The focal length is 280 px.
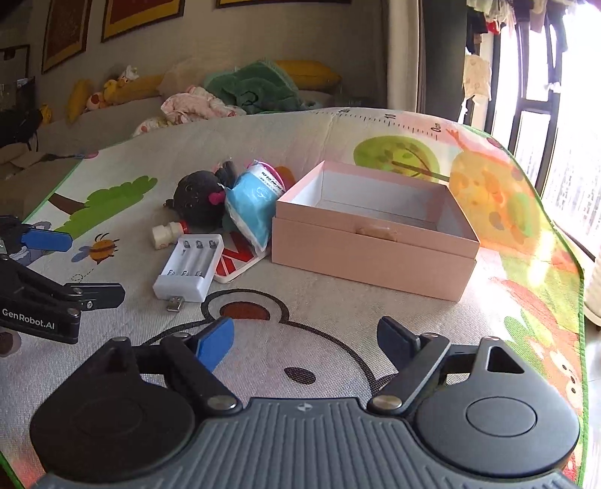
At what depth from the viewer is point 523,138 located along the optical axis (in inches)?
83.45

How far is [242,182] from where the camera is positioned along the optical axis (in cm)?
28.4

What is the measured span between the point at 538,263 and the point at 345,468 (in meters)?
0.529

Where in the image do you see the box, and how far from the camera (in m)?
(376, 241), 0.251 m

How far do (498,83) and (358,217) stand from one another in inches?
148.39

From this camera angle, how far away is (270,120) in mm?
534

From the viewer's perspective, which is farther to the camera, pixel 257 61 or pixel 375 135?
pixel 257 61

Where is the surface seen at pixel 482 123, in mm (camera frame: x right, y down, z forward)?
(2329, -1711, 2829)

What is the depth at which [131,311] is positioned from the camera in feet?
0.688

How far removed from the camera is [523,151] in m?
2.162

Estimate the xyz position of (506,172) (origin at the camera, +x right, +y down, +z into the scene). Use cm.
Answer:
(41.9, -16.9, 45.4)

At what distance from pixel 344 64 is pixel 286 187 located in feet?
3.161

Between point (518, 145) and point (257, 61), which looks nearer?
point (257, 61)

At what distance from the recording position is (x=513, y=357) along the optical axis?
69 mm

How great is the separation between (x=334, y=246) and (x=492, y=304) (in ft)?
0.627

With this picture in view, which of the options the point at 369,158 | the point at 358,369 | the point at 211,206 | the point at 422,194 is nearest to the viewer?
the point at 358,369

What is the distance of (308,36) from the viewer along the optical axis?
103.3cm

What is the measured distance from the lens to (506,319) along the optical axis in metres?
0.238
